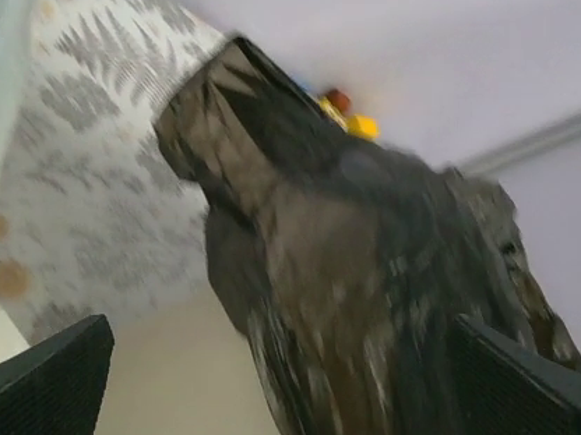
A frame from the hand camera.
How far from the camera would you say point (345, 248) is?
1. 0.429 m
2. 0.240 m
2
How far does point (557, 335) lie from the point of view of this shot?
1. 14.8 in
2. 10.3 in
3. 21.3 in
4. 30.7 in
1
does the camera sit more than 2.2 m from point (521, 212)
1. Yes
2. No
2
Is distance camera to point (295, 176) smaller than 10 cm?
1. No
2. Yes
1
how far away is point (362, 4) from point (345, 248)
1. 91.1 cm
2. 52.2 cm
2
